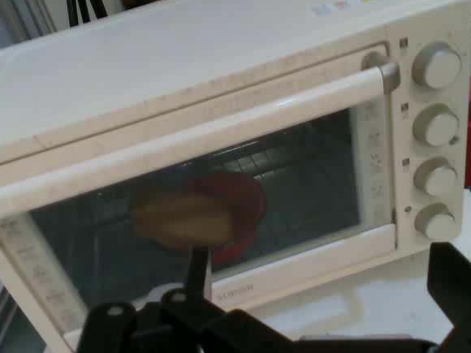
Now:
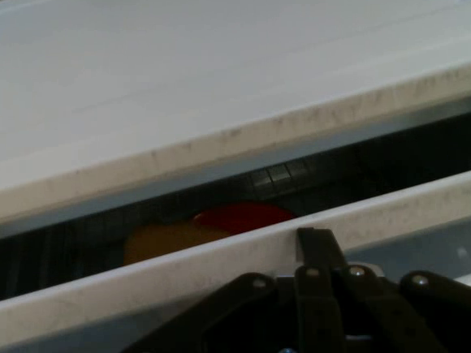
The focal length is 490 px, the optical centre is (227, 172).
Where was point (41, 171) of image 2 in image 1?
[84, 116]
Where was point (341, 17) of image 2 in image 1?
[253, 30]
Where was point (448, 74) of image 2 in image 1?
[301, 53]
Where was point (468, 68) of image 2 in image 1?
[311, 50]
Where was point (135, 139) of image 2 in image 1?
[134, 97]
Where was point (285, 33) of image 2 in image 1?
[221, 41]
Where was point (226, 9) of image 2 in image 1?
[188, 31]
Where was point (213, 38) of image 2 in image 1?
[179, 47]
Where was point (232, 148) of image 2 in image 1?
[188, 99]
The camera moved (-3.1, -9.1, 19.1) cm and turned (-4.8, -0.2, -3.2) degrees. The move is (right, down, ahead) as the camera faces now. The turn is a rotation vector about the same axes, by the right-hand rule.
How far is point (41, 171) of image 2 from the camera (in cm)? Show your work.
Same point in image 1: (84, 116)
Lens distortion: small
Without the rotation = (84, 116) rotated by (4.8, 0.2, 3.2) degrees = (88, 66)
Disparity in y = 66 - 171 = -105 px
Pixels from centre = 66 - 172 = -106 px
Depth = (focal length · move down - pixels from centre · move ahead) / disparity = (490 · (-9.1) - (-106) · 19.1) / (-105) = (-4459 - (-2024.6)) / (-105) = -2434.4 / (-105) = 23.2 cm
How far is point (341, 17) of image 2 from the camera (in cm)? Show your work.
Same point in image 1: (253, 30)
Lens distortion: small
Without the rotation = (253, 30) rotated by (4.8, 0.2, 3.2) degrees = (265, -14)
Disparity in x = 265 - 341 = -76 px
Pixels from centre = 265 - 227 = 38 px
Depth = (focal length · move right - pixels from centre · move ahead) / disparity = (490 · (-3.1) - 38 · 19.1) / (-76) = (-1519 - 725.8) / (-76) = -2244.8 / (-76) = 29.5 cm
